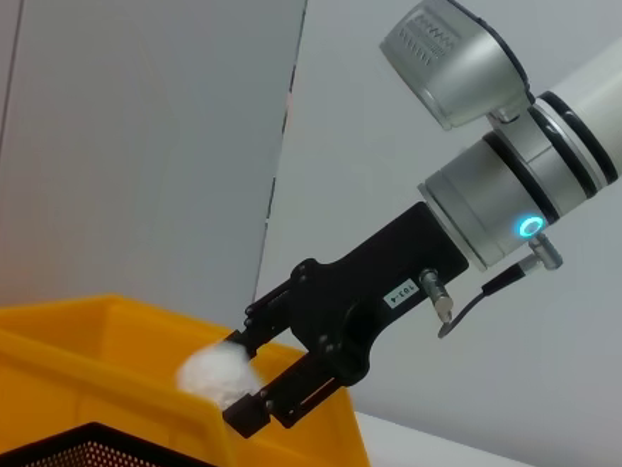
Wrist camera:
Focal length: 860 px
Operator: distance point (387, 305) and point (170, 243)
I need it in meters. No need to be exact.
Robot: approx 0.31 meters
Operator: What's the distance from my viewpoint to point (170, 243)? I need it in meters. No need to be exact.
Robot: 0.72 meters.
Operator: does point (387, 305) exceed 0.3 meters in distance from the camera
True or false?
Robot: true
Operator: Estimate the distance between the camera and point (432, 242). I need it in meters. No need to be exact.
Robot: Somewhere near 0.45 meters.
Operator: Along the viewing direction, how far away is point (360, 213)? I need it in meters. No need to be exact.
Robot: It's roughly 0.87 meters from the lens.
Operator: I'd like to know which is nearer the camera: point (561, 301) or point (415, 267).
Robot: That would be point (415, 267).
Operator: Are the camera and point (193, 436) more than 0.7 meters apart? True or false?
Robot: false
